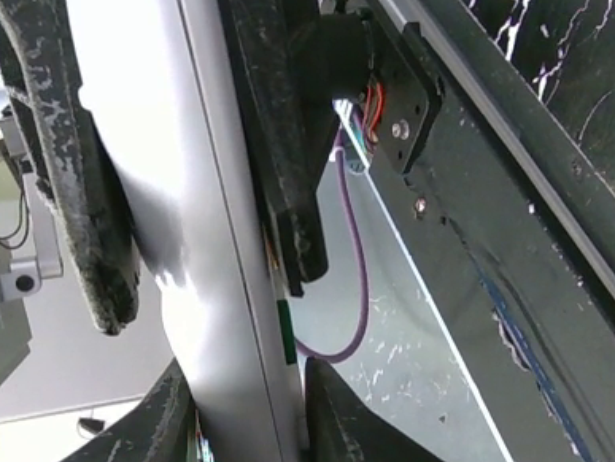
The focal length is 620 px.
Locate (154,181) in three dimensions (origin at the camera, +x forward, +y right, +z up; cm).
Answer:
(8.1, -2.0, 0.6)

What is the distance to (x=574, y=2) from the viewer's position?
0.305 m

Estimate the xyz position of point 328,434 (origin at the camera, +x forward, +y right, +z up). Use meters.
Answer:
(0.094, 0.003, -0.031)

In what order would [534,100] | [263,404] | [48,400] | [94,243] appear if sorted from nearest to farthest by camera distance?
[94,243]
[263,404]
[534,100]
[48,400]

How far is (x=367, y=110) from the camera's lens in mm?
496

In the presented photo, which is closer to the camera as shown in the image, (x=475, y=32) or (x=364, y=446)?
(x=364, y=446)

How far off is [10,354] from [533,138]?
0.666 meters

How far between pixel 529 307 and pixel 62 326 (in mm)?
2241

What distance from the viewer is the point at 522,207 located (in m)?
0.351

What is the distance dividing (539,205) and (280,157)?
0.945 ft

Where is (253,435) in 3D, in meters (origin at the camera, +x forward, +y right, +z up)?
(0.105, -0.009, -0.035)

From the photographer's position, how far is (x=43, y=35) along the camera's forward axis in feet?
0.295

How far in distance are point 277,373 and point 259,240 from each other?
0.080 feet

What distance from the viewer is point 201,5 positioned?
0.074 metres

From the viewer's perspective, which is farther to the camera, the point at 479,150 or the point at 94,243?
the point at 479,150

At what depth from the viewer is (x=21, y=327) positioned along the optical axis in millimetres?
855

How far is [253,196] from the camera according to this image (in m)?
0.084

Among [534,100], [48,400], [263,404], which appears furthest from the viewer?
[48,400]

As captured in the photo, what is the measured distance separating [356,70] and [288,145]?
15.97 inches

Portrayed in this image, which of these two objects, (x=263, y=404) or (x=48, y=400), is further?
(x=48, y=400)

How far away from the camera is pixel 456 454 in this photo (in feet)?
1.429

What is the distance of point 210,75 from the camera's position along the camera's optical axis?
76 millimetres
